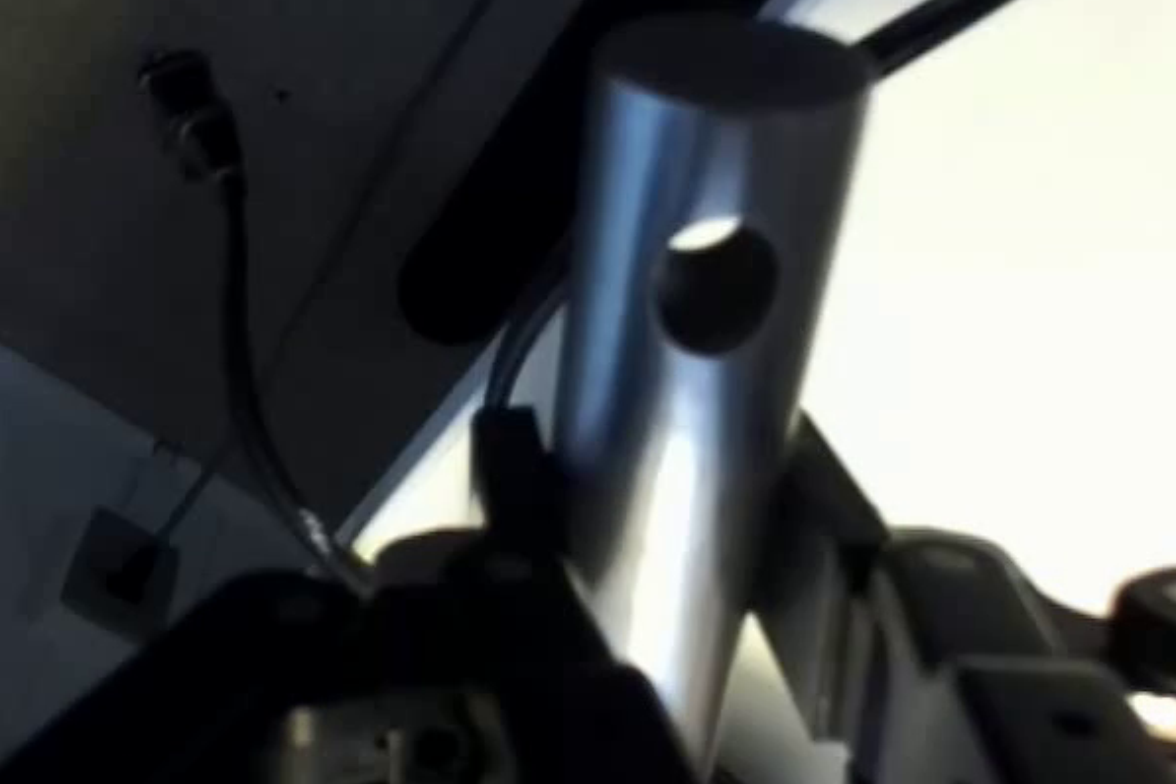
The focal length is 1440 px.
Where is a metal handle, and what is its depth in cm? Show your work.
Location: (714, 213)
Endpoints: (560, 349), (797, 405)
Size in the image = sqrt((797 - 560)**2 + (405 - 349)**2) = 244 px
True size ~ 2.4 cm
Depth = focal length * true size / size in the image = 1440 * 2.4 / 244 = 14.2 cm
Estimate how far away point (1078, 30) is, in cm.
23.0
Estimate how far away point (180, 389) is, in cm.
111.4
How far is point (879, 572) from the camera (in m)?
0.131
